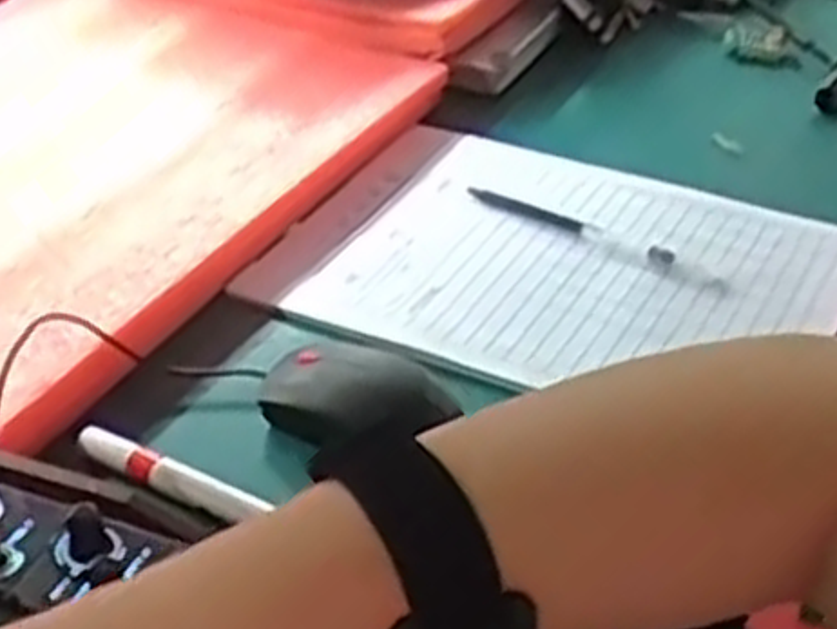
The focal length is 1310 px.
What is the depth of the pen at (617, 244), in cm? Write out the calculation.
Edge pixels: (468, 186), (725, 286)
True size across the line of sight ≈ 15.3 cm
Size in pixels = √((725 − 468)² + (286 − 186)²) = 276 px
Depth = focal length × true size ÷ size in pixels = 1310 × 15.3 ÷ 276 = 72.6 cm
